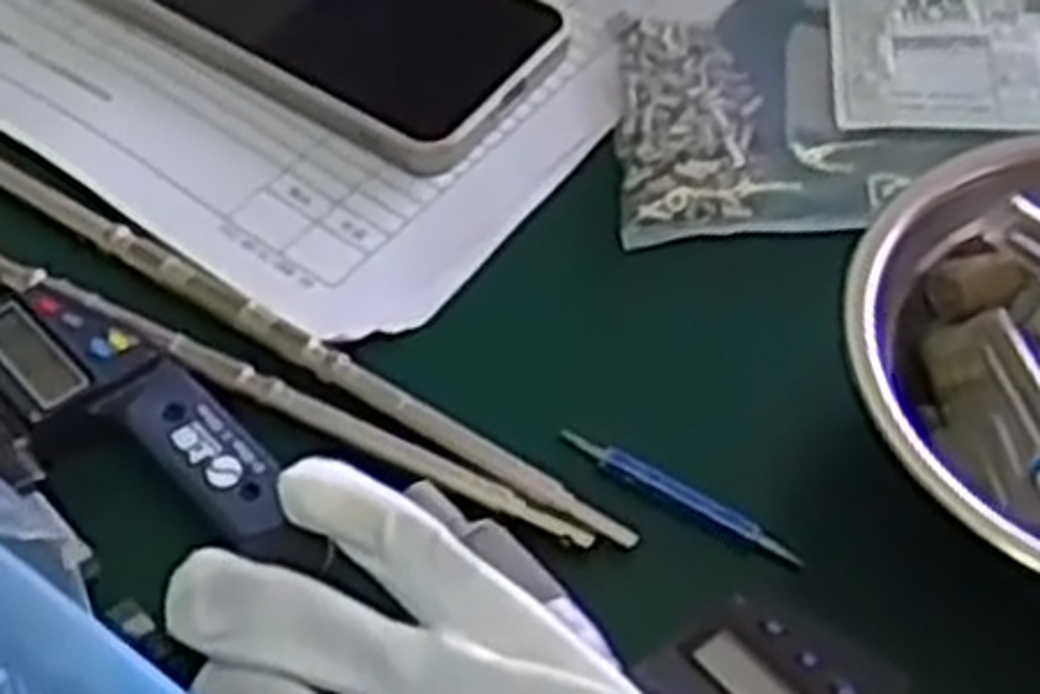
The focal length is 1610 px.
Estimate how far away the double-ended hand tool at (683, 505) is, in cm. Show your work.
Edge pixels: (558, 435), (801, 560)
Real span parallel to the image plane ~ 6.3 cm
Span in pixels = sqrt((801 - 558)**2 + (560 - 435)**2) = 273 px
Distance from the camera = focal length * real span / span in pixels = 1610 * 6.3 / 273 = 37.2 cm
